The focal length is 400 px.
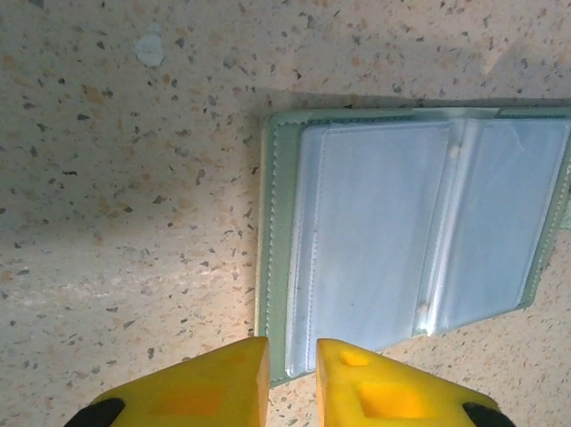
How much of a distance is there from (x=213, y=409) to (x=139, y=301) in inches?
2.50

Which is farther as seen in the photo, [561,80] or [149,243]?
[561,80]

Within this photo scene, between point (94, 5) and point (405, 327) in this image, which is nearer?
point (94, 5)

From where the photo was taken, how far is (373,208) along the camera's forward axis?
14.1cm

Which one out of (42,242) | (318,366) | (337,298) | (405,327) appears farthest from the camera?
(405,327)

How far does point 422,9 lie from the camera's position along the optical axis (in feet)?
0.435

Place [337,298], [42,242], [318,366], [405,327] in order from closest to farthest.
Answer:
[318,366]
[42,242]
[337,298]
[405,327]

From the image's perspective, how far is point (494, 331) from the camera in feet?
0.720

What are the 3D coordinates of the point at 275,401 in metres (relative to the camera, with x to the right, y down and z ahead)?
(-0.004, 0.078, 0.166)

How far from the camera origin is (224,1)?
10.7cm

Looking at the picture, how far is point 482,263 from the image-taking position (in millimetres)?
180

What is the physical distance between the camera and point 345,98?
13.2cm

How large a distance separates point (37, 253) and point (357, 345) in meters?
0.119

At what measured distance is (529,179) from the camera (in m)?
0.173

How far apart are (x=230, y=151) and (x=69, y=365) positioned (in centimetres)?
8.3

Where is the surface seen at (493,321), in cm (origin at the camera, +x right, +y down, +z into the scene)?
(11.2, 5.8, 21.5)

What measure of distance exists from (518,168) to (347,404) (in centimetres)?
14.6

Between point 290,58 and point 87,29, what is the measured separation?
0.055 meters

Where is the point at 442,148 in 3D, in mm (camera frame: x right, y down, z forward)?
(57, -24, 145)

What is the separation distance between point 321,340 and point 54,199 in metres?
0.078

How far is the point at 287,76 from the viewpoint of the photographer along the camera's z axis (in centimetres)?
12.1

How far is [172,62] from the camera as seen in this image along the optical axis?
0.107 meters

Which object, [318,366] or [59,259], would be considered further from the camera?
[59,259]
